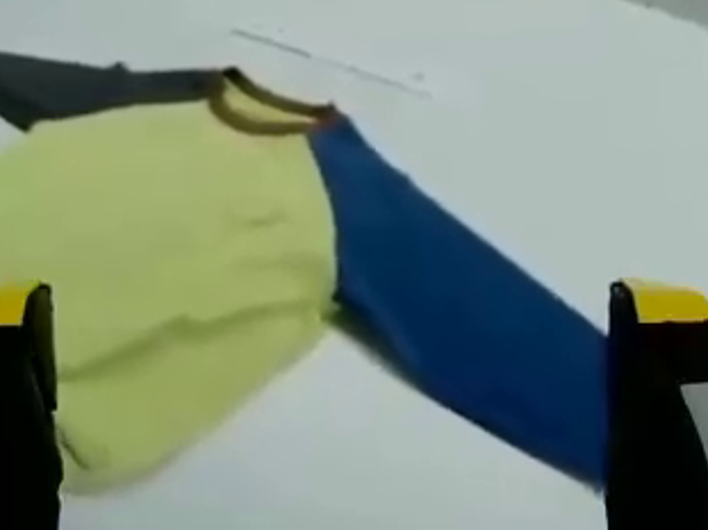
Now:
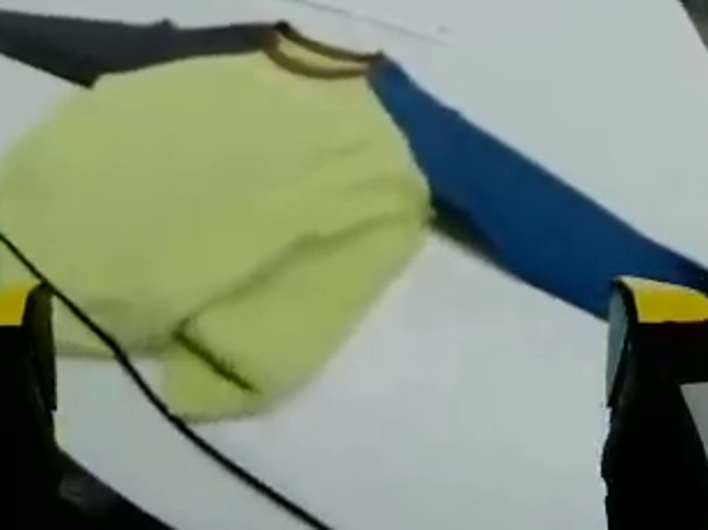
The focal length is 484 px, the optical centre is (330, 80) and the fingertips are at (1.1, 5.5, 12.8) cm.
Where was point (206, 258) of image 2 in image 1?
[75, 327]
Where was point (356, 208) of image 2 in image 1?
[251, 290]
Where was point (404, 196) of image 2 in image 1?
[311, 282]
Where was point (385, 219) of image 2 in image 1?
[282, 307]
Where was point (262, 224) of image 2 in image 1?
[143, 298]
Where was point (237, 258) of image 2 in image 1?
[107, 332]
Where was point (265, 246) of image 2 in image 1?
[136, 324]
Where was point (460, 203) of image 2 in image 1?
[366, 296]
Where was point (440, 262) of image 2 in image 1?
[334, 362]
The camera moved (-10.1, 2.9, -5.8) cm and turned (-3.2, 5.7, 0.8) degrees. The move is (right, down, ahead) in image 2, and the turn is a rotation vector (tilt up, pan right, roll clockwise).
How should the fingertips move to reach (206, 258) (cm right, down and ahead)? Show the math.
In image 1: (75, 327)
Lens distortion: too large to triangulate
Estimated depth ≈ 29.6 cm
Right of the camera ≈ -8.2 cm
Down from the camera ≈ 11.7 cm
Offset = (right, down, depth) - fingertips = (-8.2, 11.7, 29.6) - (1.1, 5.5, 12.8) = (-9.3, 6.2, 16.8) cm
Would the fingertips close on that exact spot? no
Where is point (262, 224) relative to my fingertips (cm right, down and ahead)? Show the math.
In image 1: (143, 298)
Lens distortion: too large to triangulate
Estimated depth ≈ 33.3 cm
Right of the camera ≈ -4.8 cm
Down from the camera ≈ 10.3 cm
Offset = (right, down, depth) - fingertips = (-4.8, 10.3, 33.3) - (1.1, 5.5, 12.8) = (-5.9, 4.8, 20.5) cm
Would the fingertips close on that exact spot? no
